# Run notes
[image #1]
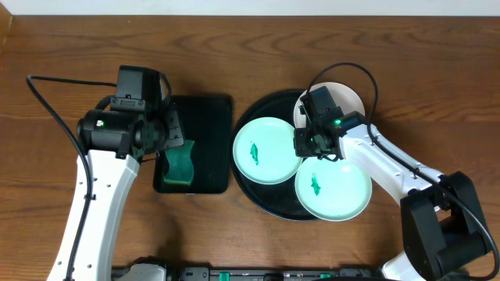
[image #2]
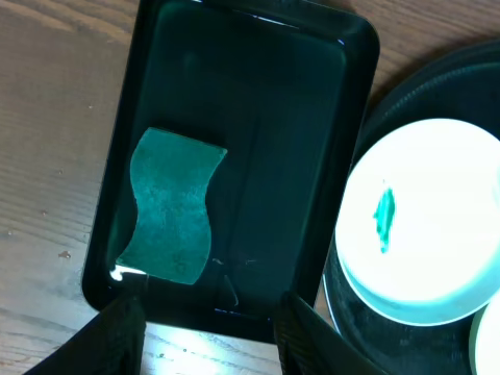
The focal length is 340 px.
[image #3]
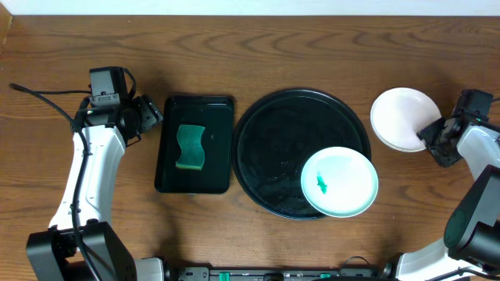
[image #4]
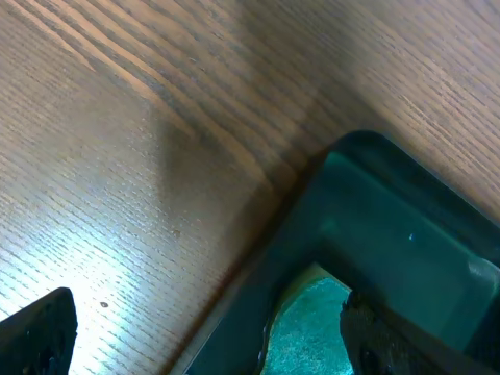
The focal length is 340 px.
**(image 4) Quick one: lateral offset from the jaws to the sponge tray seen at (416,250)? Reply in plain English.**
Compared with the fingertips, the sponge tray seen at (416,250) sits off to the side by 144 millimetres right.

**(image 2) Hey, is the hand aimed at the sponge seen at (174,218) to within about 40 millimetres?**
No.

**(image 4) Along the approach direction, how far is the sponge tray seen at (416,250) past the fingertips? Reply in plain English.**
The gripper's remaining advance to be level with the sponge tray seen at (416,250) is 121 millimetres.

